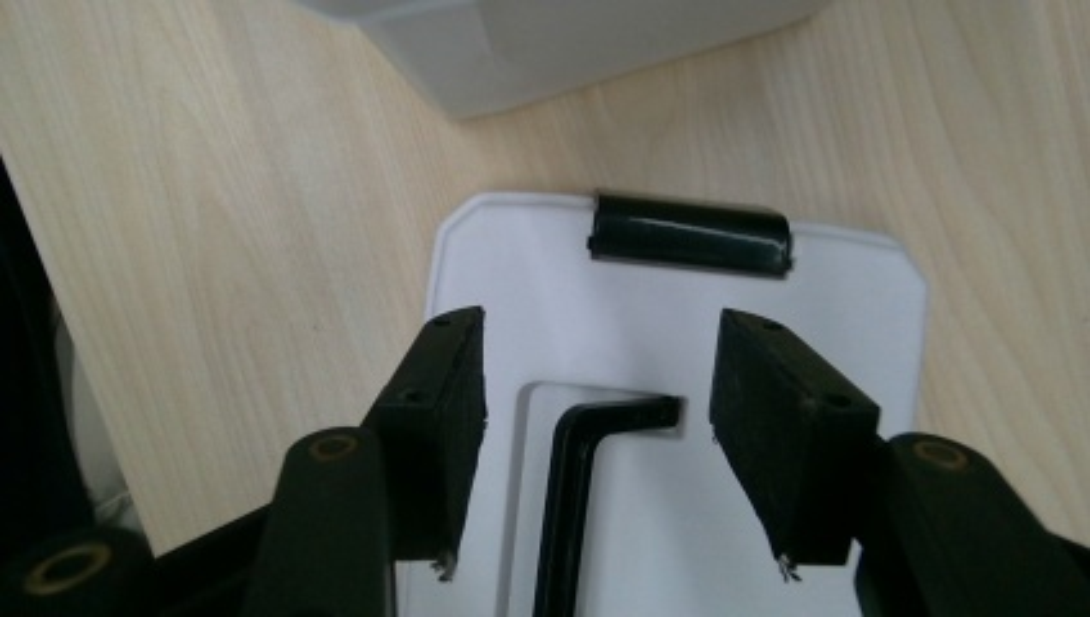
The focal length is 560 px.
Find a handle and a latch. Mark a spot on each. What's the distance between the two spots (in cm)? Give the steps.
Handle: pixel (584, 482), depth ≈ 18.9 cm
Latch: pixel (690, 235), depth ≈ 18.9 cm
Gap in the image plane ≈ 9.1 cm
Depth gap = 18.9 - 18.9 = 0.0 cm
Total distance = sqrt(gap in the image plane^2 + depth gap^2) = sqrt(9.1^2 + 0.0^2) = 9.1 cm
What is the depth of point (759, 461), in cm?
8.3
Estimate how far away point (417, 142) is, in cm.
21.5
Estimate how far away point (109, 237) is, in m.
0.217
